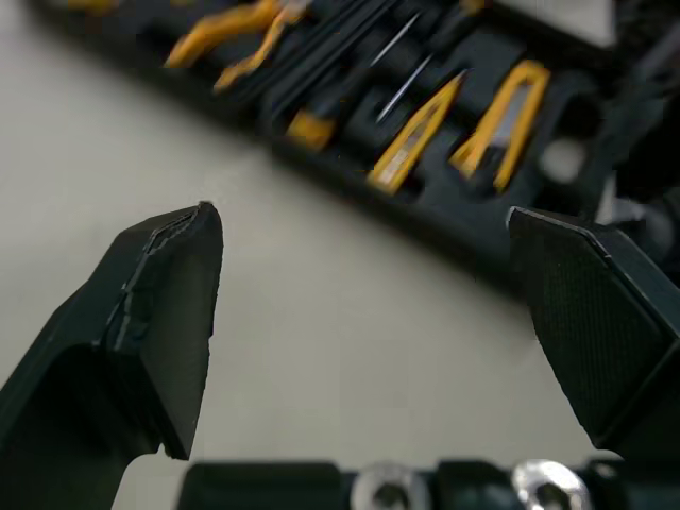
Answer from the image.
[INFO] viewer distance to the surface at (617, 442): 2.5 inches
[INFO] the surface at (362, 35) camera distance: 11.1 inches
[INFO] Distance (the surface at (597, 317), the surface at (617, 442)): 0.8 inches
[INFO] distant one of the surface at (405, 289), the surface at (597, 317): the surface at (405, 289)
